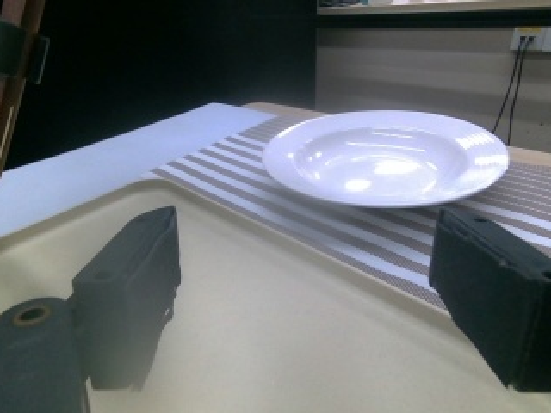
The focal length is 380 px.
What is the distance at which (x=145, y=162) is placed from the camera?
1.496 feet

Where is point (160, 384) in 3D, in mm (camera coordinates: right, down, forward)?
(-59, 91, 190)

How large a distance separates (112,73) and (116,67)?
0.053 ft

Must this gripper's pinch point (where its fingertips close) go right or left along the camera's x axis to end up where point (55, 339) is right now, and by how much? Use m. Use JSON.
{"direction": "left", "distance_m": 0.041}

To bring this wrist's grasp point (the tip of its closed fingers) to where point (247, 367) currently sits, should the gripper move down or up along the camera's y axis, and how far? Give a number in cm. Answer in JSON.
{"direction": "down", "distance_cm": 7.7}

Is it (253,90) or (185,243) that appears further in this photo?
(253,90)

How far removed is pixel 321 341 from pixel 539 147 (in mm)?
1429

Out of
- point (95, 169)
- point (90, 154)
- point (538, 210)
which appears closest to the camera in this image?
point (538, 210)

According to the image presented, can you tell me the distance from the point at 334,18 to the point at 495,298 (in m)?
1.478

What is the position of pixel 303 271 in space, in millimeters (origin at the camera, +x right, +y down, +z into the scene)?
(19, 43, 253)

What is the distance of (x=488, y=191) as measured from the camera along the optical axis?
32.5 centimetres

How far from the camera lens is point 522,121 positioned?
128.8 cm

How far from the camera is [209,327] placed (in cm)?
21.9

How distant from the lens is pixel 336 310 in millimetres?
220

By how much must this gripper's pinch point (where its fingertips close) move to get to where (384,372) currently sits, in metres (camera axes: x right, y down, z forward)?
(0.046, 0.076, 0.072)

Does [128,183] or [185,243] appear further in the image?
[128,183]

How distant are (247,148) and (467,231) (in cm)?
38.9

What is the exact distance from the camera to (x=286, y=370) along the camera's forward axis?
0.623 ft

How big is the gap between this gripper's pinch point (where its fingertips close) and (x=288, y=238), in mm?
158

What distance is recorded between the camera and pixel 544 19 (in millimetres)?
896

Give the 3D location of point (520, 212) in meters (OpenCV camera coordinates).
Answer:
(0.192, 0.005, 0.294)

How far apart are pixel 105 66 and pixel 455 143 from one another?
903 mm

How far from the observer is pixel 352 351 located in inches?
7.72

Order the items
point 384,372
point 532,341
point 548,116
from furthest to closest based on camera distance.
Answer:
point 548,116
point 384,372
point 532,341

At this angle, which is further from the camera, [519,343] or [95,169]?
[95,169]

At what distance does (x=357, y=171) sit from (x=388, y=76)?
1.310 m

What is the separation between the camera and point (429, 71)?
1412 millimetres
